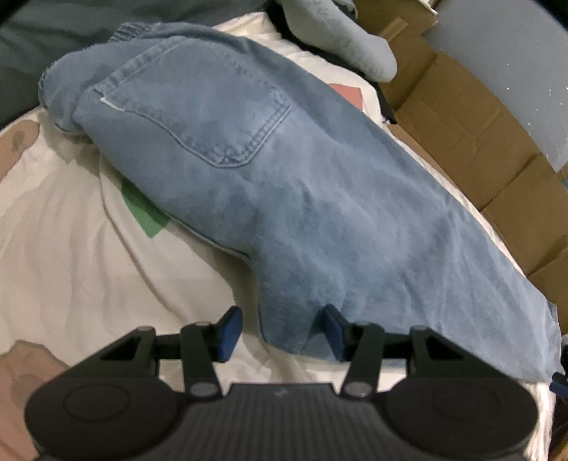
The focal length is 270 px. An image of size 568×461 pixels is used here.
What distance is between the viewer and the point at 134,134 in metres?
0.16

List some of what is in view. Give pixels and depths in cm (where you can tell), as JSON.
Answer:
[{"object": "grey neck pillow", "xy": [340, 38], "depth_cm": 30.2}, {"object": "bed sheet", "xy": [88, 255], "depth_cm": 13.9}, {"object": "jeans", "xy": [284, 184], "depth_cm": 20.6}, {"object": "dark grey blanket", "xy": [42, 21]}]

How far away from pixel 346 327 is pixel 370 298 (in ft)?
0.33

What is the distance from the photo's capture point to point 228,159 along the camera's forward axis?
0.20 m

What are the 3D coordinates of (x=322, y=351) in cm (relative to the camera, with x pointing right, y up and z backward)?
(2.6, -7.4, -15.8)

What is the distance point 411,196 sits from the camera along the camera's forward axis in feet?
0.92

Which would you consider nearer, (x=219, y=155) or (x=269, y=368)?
(x=269, y=368)

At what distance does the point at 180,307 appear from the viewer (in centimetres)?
14.7

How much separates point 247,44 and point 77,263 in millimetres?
286

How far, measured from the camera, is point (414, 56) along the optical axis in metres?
0.40

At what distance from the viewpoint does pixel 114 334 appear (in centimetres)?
12.5

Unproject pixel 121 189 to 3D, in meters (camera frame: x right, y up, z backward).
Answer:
(-0.116, 0.035, -0.164)

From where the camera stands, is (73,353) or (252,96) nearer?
(73,353)

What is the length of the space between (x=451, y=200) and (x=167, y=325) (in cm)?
38.1

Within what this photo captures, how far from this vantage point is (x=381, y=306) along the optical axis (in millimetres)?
195

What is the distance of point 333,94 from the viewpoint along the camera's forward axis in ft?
0.91

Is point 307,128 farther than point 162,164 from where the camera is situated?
Yes
